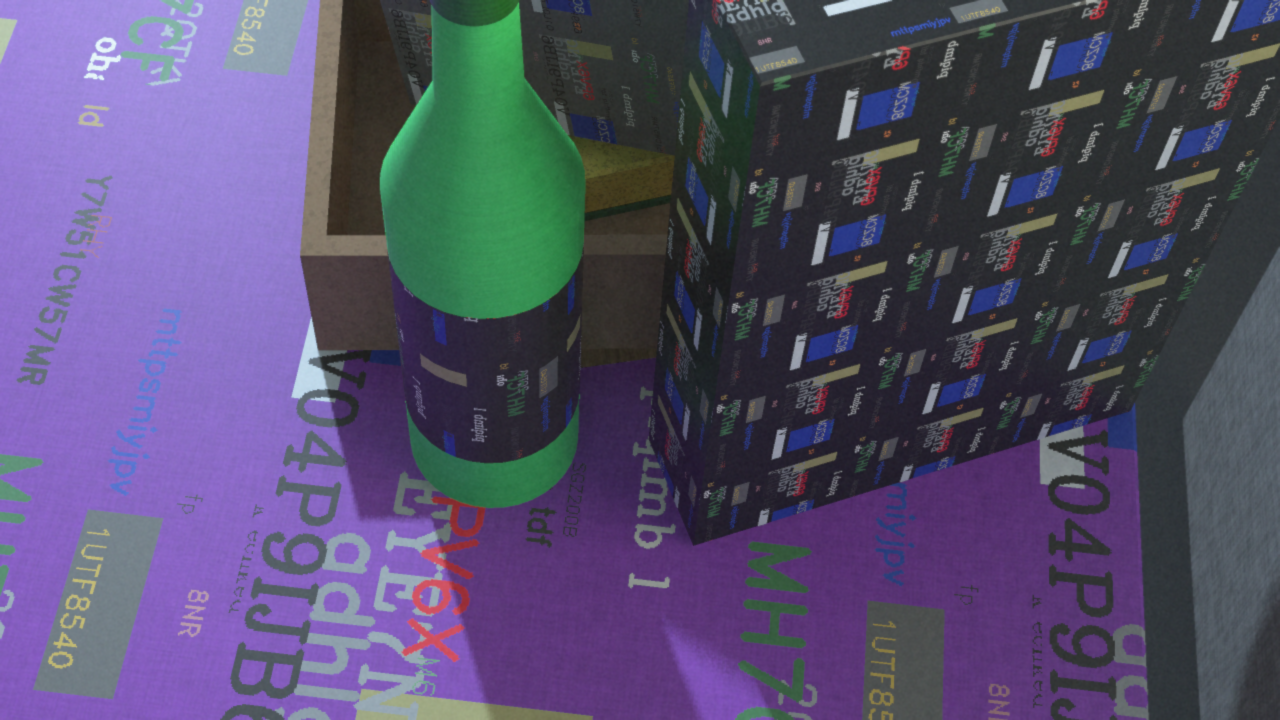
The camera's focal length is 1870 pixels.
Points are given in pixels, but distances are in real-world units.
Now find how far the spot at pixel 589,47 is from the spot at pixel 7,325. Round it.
30 centimeters
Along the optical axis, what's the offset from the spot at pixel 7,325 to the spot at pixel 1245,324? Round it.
88 centimeters
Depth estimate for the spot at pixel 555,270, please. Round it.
70 centimeters
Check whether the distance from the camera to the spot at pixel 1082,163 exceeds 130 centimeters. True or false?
false
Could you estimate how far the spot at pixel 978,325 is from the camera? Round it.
74 centimeters
